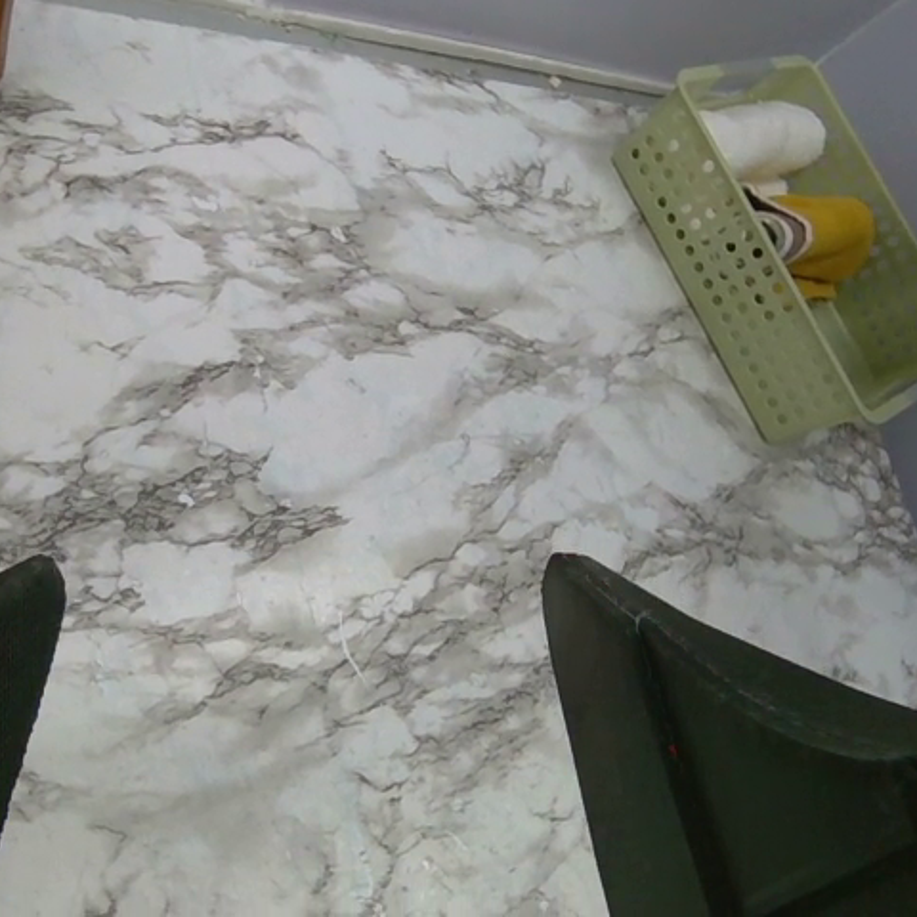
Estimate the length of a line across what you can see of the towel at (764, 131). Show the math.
Actual size ≈ 6.2 cm
Edge pixels: (759, 104), (774, 179)
Size in the image = √((774 - 759)² + (179 - 104)²) = 76 px
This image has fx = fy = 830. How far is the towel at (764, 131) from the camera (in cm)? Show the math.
Depth = focal length · actual size / size in the image = 830 · 6.2 / 76 = 67.7 cm
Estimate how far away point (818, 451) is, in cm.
68.2
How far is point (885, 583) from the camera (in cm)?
66.9
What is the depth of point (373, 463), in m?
0.480
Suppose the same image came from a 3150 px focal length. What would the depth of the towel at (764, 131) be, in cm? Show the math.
Depth = focal length · actual size / size in the image = 3150 · 6.2 / 76 = 257.0 cm
